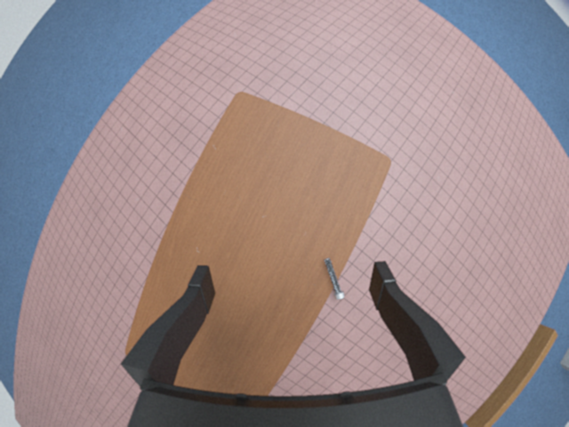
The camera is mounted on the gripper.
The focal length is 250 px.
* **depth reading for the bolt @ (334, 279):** 27.9 cm
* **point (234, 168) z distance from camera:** 30.2 cm
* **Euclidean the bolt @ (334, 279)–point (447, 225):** 16.9 cm
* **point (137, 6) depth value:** 124.9 cm
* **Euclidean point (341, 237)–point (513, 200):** 29.7 cm
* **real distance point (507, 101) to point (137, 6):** 234.1 cm
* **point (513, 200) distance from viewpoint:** 27.5 cm
